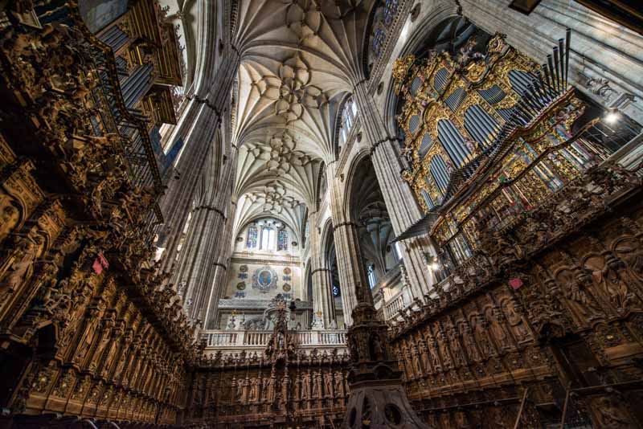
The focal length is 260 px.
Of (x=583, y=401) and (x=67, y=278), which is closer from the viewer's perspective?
(x=67, y=278)

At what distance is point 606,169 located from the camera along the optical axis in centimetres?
416

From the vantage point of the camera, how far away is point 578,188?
4.61 metres

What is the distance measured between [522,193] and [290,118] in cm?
1907

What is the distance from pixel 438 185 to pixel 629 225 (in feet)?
18.1

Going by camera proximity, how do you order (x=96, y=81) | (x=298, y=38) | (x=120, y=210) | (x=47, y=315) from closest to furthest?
(x=47, y=315)
(x=96, y=81)
(x=120, y=210)
(x=298, y=38)

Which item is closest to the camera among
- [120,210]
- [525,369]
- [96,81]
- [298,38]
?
[96,81]

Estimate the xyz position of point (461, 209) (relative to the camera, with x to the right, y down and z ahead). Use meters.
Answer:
(4.39, -0.16, 8.04)

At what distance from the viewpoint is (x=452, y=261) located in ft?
27.2

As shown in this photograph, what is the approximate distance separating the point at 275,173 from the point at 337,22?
13298mm

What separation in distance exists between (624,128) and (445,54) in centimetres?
748

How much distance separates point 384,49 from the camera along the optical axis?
14.2 m

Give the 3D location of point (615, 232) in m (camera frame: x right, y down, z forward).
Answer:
(4.75, 0.29, 4.15)

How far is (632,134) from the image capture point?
4.67 meters

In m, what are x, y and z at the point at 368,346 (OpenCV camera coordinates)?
(0.90, 2.53, 4.91)

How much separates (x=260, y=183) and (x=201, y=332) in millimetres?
16972

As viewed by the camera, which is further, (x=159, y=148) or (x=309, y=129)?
(x=309, y=129)

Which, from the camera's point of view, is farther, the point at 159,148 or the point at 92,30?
the point at 159,148

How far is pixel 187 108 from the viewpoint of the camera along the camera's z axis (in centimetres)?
882

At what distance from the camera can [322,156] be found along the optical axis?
70.4 feet

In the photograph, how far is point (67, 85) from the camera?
2459mm

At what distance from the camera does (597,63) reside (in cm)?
482

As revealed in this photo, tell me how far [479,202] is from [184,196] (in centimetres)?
883
